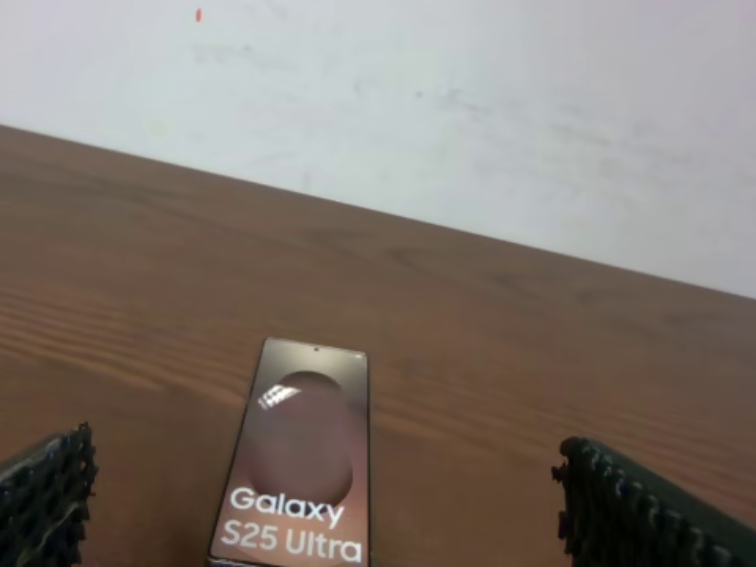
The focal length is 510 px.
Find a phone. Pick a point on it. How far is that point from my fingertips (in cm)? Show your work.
Where the fingertips would meet: pixel (334, 465), depth ≈ 9.5 cm
Phone: pixel (295, 503), depth ≈ 25.8 cm
Forward = object depth − fingertip depth = 25.8 − 9.5 = 16.3 cm
Right of the fingertips ≈ -2.1 cm
Down from the fingertips ≈ 7.7 cm
Straight-line distance = √(forward² + right² + down²) = √(16.3² + (-2.1)² + 7.7²) = 18.1 cm
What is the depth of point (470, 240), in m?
0.606
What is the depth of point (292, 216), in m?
0.555
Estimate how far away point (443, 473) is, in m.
0.306
